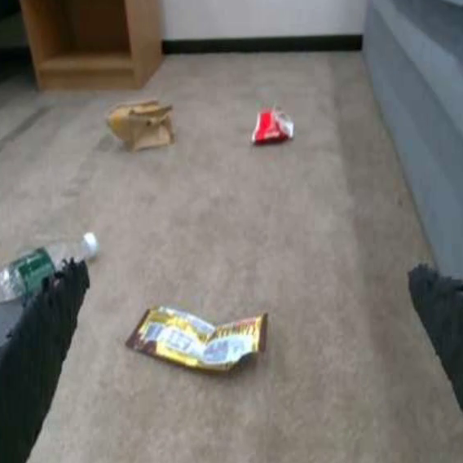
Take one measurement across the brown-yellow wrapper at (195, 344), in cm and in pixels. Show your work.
Actual size ≈ 7.3 cm
Opposite edges: (194, 368), (197, 317)
Apparent size = sqrt((197 - 194)^2 + (368 - 317)^2) = 51 px
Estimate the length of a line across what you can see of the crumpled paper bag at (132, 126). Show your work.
Actual size ≈ 16.5 cm
Opposite edges: (111, 130), (171, 121)
Apparent size = sqrt((171 - 111)^2 + (130 - 121)^2) = 61 px
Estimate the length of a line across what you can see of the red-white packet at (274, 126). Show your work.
Actual size ≈ 10.5 cm
Opposite edges: (255, 126), (293, 126)
Apparent size = 293 - 255 = 38 px
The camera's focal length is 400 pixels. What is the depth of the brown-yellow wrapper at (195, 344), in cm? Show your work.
Depth = focal length * actual size / apparent size = 400 * 7.3 / 51 = 57.3 cm
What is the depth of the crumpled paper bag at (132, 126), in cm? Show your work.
Depth = focal length * actual size / apparent size = 400 * 16.5 / 61 = 108.2 cm
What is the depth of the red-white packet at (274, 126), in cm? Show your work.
Depth = focal length * actual size / apparent size = 400 * 10.5 / 38 = 110.5 cm
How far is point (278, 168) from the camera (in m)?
0.96
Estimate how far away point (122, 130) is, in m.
1.05
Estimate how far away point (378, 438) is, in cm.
47.0
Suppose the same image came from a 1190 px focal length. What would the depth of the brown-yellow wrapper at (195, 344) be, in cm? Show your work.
Depth = focal length * actual size / apparent size = 1190 * 7.3 / 51 = 170.3 cm
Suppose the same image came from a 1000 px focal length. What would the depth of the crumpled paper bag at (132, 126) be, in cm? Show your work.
Depth = focal length * actual size / apparent size = 1000 * 16.5 / 61 = 270.5 cm
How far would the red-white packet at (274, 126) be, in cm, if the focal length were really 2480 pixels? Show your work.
Depth = focal length * actual size / apparent size = 2480 * 10.5 / 38 = 685.3 cm
